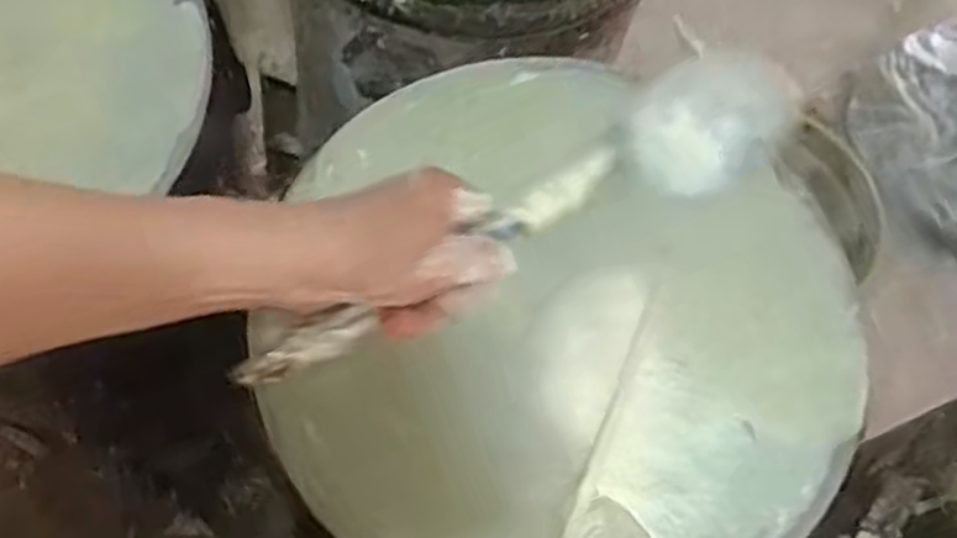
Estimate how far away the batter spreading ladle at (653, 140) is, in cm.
48.2
